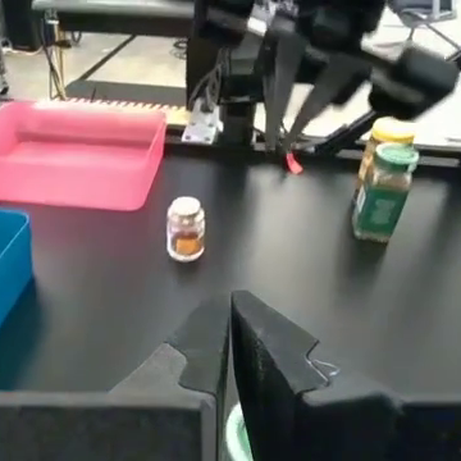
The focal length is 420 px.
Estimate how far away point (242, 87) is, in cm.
58.4
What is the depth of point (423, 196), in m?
0.574
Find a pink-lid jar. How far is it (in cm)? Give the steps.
Location: (187, 231)
Edges: (185, 196), (185, 261)
Apparent size = 261 − 196 = 65 px
Real size ≈ 7.2 cm
Distance = focal length × real size ÷ apparent size = 420 × 7.2 ÷ 65 = 46.5 cm
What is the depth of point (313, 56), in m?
0.297
